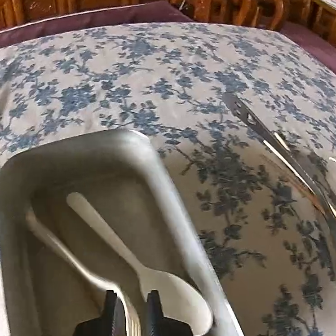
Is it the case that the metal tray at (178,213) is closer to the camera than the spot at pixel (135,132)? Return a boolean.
true

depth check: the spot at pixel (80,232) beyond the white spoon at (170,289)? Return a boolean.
true

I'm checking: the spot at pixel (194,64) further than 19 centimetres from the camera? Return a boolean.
true

